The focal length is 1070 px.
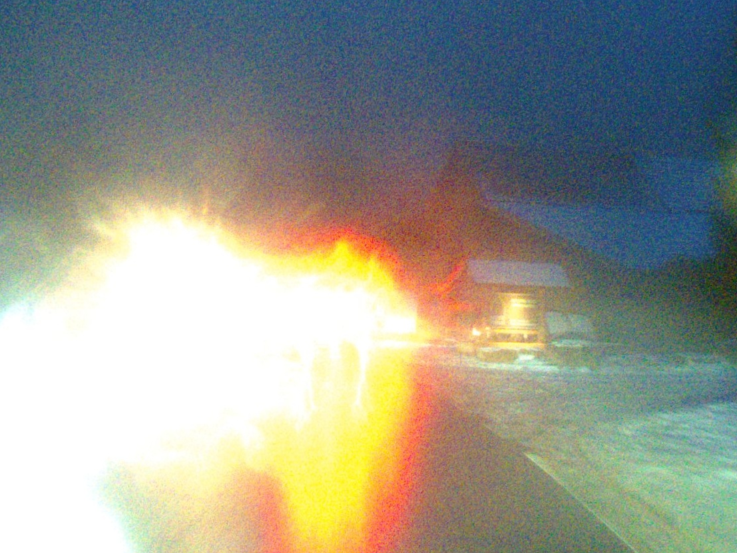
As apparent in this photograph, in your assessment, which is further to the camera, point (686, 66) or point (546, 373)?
point (546, 373)

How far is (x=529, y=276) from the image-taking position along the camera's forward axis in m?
31.4

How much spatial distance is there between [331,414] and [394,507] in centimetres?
1759

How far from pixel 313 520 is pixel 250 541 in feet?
2.46

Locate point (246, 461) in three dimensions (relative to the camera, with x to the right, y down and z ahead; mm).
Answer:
(-1191, 1726, 10555)

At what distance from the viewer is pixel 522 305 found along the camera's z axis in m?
32.1

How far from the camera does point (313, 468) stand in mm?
9989

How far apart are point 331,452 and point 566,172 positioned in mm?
40076

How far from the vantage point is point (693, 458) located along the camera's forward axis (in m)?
9.77

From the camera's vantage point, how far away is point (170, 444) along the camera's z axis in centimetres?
1199

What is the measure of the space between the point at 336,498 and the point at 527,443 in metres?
4.05

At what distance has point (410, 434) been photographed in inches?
502

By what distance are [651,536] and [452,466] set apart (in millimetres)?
3355

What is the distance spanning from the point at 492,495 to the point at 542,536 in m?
1.76

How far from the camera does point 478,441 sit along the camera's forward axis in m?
12.1

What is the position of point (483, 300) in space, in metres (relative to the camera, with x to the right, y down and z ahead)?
(3.42, 0.69, 31.95)

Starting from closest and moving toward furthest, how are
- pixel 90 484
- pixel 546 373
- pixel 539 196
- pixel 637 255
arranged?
1. pixel 90 484
2. pixel 546 373
3. pixel 637 255
4. pixel 539 196

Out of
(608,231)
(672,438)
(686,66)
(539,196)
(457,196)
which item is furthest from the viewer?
(457,196)

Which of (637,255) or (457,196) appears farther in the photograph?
(457,196)

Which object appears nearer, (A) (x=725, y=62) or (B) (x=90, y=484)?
(A) (x=725, y=62)

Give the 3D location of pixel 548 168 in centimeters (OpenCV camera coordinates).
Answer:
(832, -477, 4955)

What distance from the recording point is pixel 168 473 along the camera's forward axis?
997 centimetres

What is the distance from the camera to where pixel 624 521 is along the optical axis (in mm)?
7515
